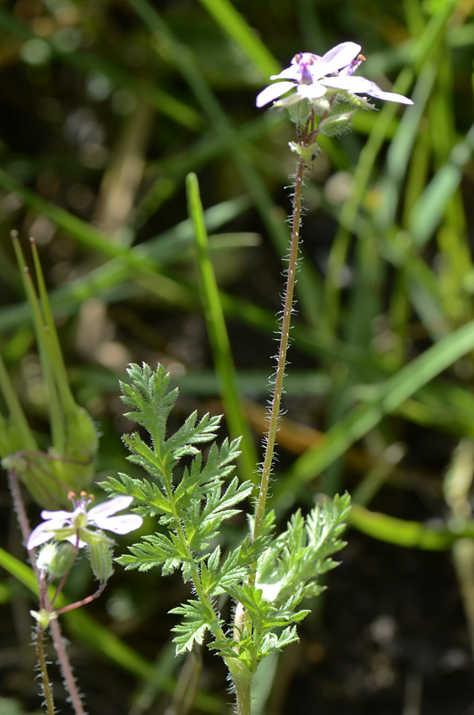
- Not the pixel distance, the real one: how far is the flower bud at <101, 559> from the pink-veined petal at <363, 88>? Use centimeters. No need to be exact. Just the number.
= 5
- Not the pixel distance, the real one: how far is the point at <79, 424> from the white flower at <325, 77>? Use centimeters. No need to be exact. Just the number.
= 5
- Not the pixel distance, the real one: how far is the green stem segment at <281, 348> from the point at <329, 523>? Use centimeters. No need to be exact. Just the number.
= 2
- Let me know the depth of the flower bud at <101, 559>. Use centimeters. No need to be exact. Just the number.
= 11
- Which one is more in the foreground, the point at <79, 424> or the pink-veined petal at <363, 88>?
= pink-veined petal at <363, 88>
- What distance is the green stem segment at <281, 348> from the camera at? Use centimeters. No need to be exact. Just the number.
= 10
